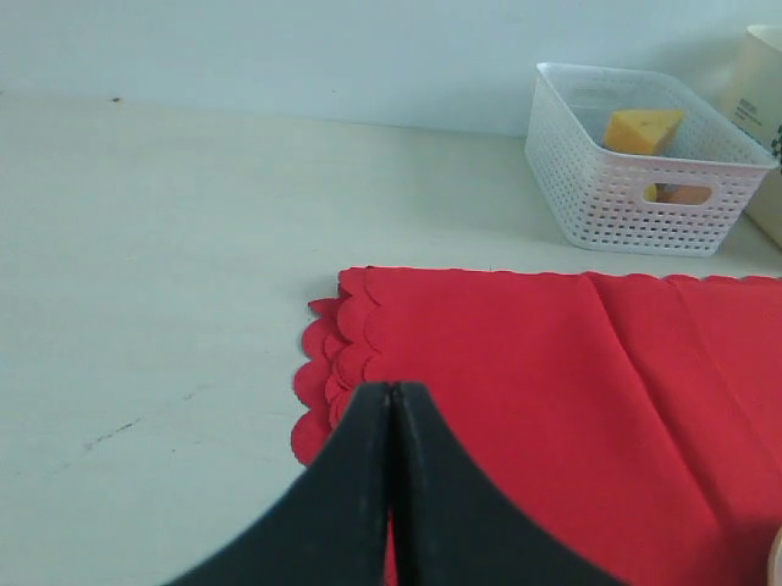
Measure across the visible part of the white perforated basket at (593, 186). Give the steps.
True size ≈ 21.9 cm
Edge pixels: (526, 152), (765, 173)
Apparent size = sqrt((765 - 526)^2 + (173 - 152)^2) = 240 px
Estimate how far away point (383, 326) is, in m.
0.385
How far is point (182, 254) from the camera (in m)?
0.439
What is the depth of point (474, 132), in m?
0.674
